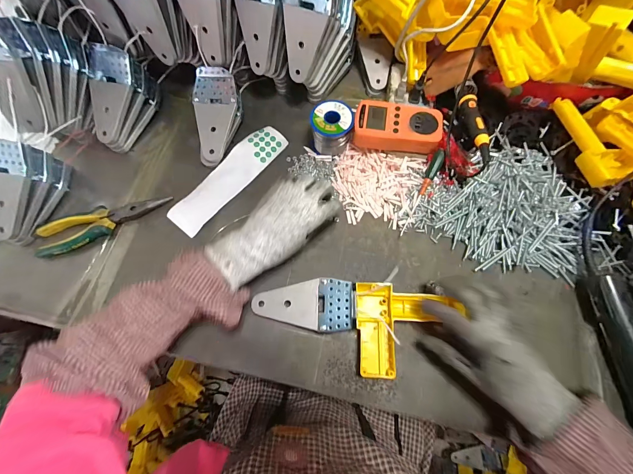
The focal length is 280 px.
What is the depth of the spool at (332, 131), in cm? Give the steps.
Edges: (332, 100), (332, 156)
Actual span parallel to the image plane ~ 9.2 cm
Span in pixels = 156 - 100 = 56 px
Depth = focal length * actual span / span in pixels = 280 * 9.2 / 56 = 46.0 cm
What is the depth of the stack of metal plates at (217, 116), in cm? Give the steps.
Edges: (201, 66), (216, 165)
Actual span parallel to the image plane ~ 16.7 cm
Span in pixels = sqrt((216 - 201)**2 + (165 - 66)**2) = 100 px
Depth = focal length * actual span / span in pixels = 280 * 16.7 / 100 = 46.8 cm
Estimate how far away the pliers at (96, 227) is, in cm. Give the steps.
Edges: (39, 237), (173, 198)
Actual span parallel to the image plane ~ 21.0 cm
Span in pixels = sqrt((173 - 39)**2 + (237 - 198)**2) = 140 px
Depth = focal length * actual span / span in pixels = 280 * 21.0 / 140 = 42.0 cm
